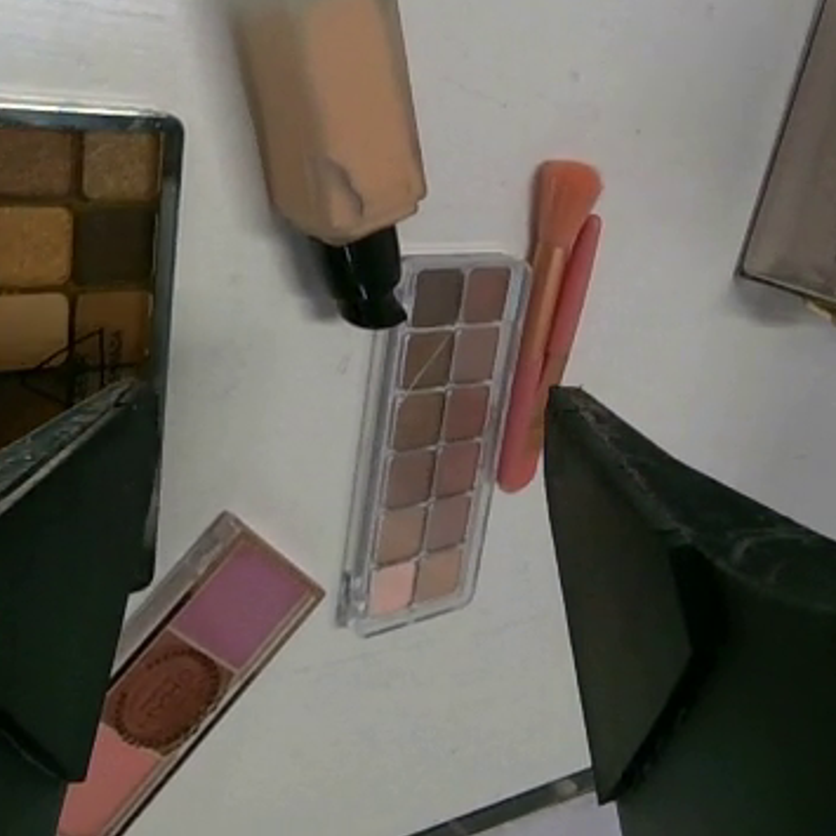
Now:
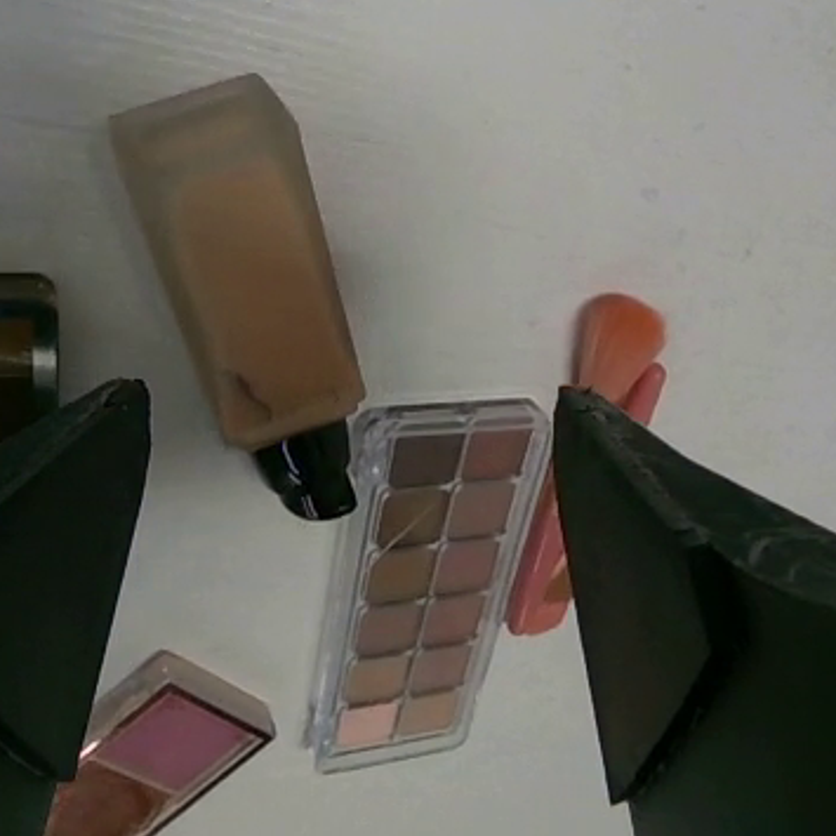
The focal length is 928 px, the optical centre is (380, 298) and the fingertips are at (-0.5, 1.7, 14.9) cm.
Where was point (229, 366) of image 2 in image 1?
[337, 159]
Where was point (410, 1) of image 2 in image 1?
out of view
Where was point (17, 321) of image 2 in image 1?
[152, 137]
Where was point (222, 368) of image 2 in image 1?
[332, 161]
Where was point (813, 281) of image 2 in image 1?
[682, 159]
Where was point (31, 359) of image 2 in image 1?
[156, 179]
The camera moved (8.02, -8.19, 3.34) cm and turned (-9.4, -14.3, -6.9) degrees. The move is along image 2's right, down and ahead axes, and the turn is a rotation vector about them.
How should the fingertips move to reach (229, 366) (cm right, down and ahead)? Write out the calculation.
Match in image 1: (337, 159)
Lens distortion: small
Without the rotation = (337, 159) rotated by (9.4, 14.3, 6.9) degrees = (602, 2)
Parallax in x = 602 - 229 = 373 px
Pixels from centre = 602 - 380 = 222 px
Depth = (focal length * move right - pixels from centre * move ahead) / parallax = (928 * 8.02 - 222 * 3.34) / 373 = (7442.56 - 741.48) / 373 = 6701.08 / 373 = 18.0 cm
Right of the camera = (x - centre x) * depth / focal length = (229 - 380) * 18.0 / 928 = -2.9 cm
Down from the camera = (y - centre y) * depth / focal length = (366 - 298) * 18.0 / 928 = 1.3 cm
From the fingertips = (right, down, depth) - fingertips = (-2.9, 1.3, 18.0) - (-0.5, 1.7, 14.9) = (-2.4, -0.4, 3.1) cm
Between the fingers? no
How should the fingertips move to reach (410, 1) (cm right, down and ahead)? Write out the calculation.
Match in image 1: out of view, so can't triangulate
Depth by eye: about 18.8 cm
Right of the camera = (x - centre x) * depth / focal length = (410 - 380) * 18.8 / 928 = 0.6 cm
Down from the camera = (y - centre y) * depth / focal length = (1 - 298) * 18.8 / 928 = -6.0 cm
From the fingertips = (right, down, depth) - fingertips = (0.6, -6.0, 18.8) - (-0.5, 1.7, 14.9) = (1.1, -7.7, 3.9) cm
Between the fingers? no
